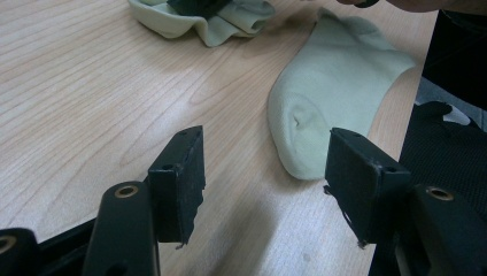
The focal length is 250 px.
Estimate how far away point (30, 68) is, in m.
0.130
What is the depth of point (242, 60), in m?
0.176
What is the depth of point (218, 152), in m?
0.133
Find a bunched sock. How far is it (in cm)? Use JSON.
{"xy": [230, 22], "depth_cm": 17.7}
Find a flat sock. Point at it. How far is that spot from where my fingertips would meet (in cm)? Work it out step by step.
Where the fingertips would meet: at (264, 154), depth ≈ 11.4 cm
Flat sock: at (335, 91), depth ≈ 17.8 cm
Forward = object depth − fingertip depth = 17.8 − 11.4 = 6.4 cm
Right of the fingertips ≈ 5.6 cm
Down from the fingertips ≈ -4.1 cm
Straight-line distance = √(forward² + right² + down²) = √(6.4² + 5.6² + (-4.1)²) = 9.4 cm
